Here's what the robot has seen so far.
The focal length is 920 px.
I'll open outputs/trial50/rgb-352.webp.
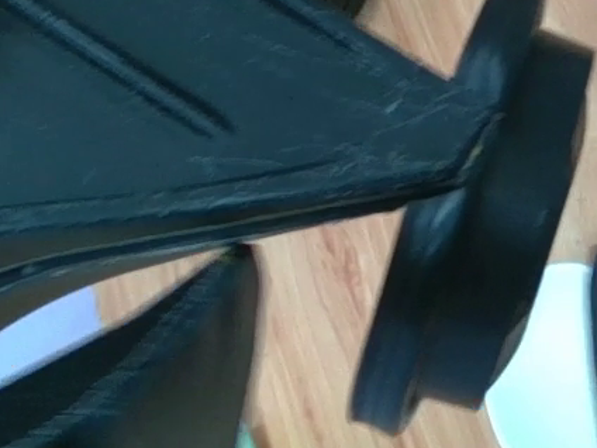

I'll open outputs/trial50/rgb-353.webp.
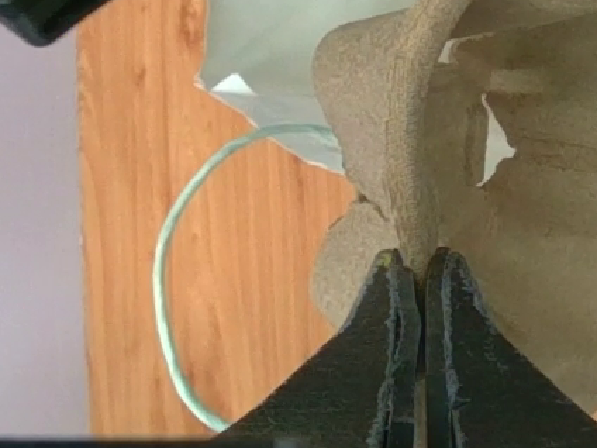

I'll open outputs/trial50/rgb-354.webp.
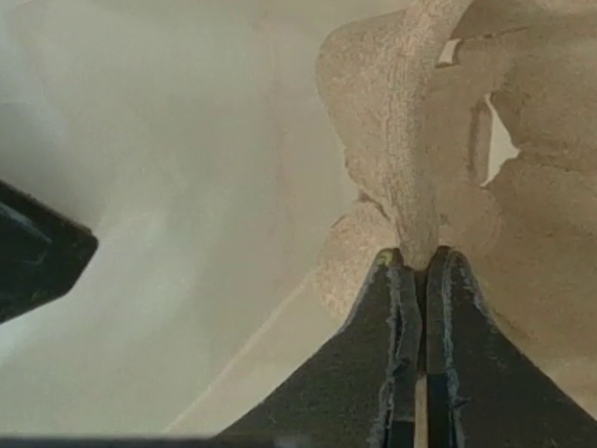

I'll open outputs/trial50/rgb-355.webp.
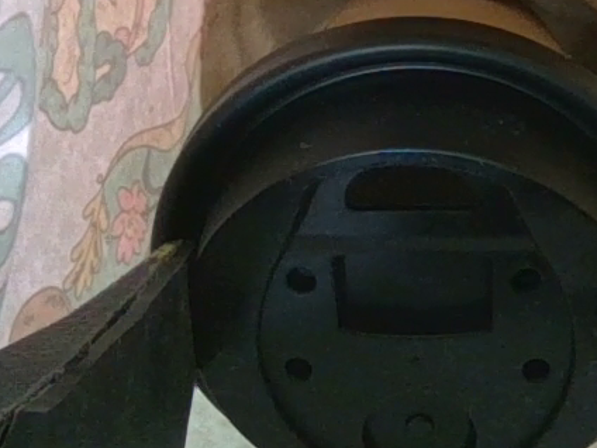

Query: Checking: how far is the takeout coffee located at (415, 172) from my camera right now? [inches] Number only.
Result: 5.1
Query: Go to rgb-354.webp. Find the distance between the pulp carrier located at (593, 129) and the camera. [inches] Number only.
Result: 6.5
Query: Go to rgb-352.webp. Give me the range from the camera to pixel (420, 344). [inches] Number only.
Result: 5.3
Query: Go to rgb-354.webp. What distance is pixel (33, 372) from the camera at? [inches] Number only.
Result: 7.1
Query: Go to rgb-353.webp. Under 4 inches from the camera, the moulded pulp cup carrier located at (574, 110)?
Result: No.
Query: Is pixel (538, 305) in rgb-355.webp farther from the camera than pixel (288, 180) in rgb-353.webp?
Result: No.
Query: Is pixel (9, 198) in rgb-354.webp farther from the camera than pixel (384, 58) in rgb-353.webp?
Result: Yes.
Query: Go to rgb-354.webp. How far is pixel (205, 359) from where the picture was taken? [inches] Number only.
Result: 8.0
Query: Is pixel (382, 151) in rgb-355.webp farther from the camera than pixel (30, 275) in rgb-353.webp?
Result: No.
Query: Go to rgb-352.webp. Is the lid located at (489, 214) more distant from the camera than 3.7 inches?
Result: Yes.
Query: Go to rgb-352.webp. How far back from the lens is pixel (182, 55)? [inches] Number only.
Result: 5.3
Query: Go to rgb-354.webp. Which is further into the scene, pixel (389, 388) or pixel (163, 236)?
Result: pixel (163, 236)
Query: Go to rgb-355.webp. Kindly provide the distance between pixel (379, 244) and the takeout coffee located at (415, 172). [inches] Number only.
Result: 0.5
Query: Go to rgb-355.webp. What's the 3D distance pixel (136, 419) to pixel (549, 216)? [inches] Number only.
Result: 2.4
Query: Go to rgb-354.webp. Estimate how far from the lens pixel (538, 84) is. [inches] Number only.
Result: 6.6
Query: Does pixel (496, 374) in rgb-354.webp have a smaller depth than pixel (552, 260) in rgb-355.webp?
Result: Yes.
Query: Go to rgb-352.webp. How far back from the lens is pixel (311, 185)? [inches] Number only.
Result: 5.0
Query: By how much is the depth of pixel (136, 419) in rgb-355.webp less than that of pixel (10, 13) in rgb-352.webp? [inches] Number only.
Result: 1.0
